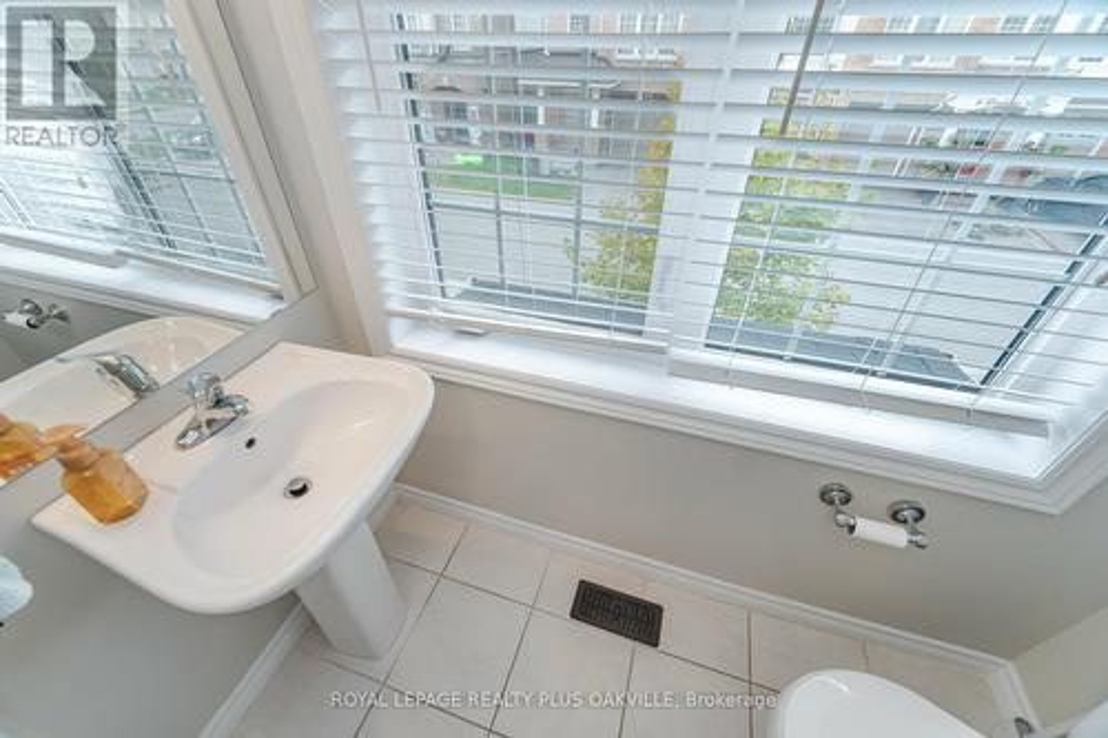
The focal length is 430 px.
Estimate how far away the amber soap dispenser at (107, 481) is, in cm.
64.3
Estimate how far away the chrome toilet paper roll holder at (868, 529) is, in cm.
93.1
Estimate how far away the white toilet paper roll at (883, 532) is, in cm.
88.8
